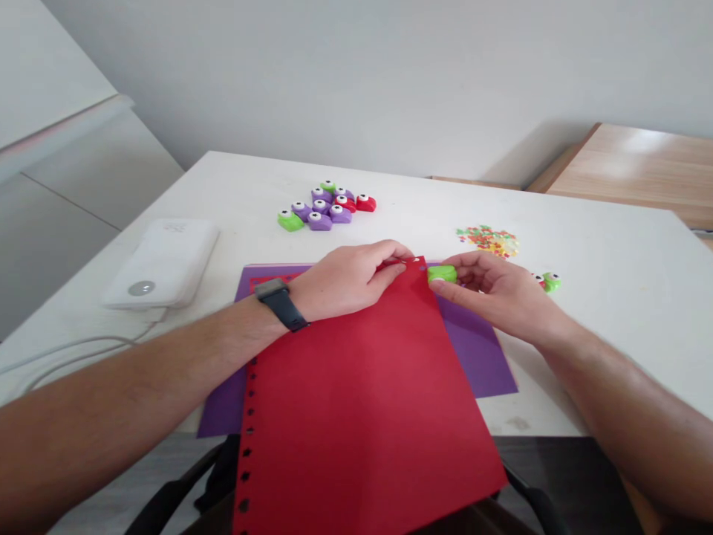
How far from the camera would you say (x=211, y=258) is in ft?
1.067

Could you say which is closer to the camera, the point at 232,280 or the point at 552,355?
the point at 552,355

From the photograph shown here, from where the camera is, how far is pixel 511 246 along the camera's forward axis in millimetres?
342

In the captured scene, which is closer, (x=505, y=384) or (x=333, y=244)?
(x=505, y=384)

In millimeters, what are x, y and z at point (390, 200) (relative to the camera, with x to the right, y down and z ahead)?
(62, -156, 400)

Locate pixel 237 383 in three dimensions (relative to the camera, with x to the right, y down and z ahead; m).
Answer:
(-0.108, 0.143, 0.239)

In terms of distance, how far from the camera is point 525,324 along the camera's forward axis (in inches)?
7.08

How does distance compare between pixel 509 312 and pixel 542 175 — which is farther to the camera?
pixel 542 175

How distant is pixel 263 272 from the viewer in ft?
1.038

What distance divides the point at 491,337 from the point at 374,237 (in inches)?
9.28

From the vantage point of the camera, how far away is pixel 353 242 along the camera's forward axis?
345mm

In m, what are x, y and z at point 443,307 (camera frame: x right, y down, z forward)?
(0.115, 0.069, 0.291)

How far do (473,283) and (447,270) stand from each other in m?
0.055

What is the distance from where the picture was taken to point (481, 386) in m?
0.230

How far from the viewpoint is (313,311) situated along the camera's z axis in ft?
0.683

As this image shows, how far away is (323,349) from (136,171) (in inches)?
28.48

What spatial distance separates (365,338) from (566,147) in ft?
3.375

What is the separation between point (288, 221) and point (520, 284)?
0.996 ft

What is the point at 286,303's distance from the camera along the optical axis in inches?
7.94

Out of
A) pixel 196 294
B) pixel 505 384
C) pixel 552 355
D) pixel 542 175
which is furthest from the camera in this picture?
pixel 542 175

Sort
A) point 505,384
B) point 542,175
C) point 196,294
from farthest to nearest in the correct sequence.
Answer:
point 542,175 > point 196,294 > point 505,384

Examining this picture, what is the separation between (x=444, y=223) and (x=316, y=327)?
285 millimetres

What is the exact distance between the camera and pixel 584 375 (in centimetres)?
17.2
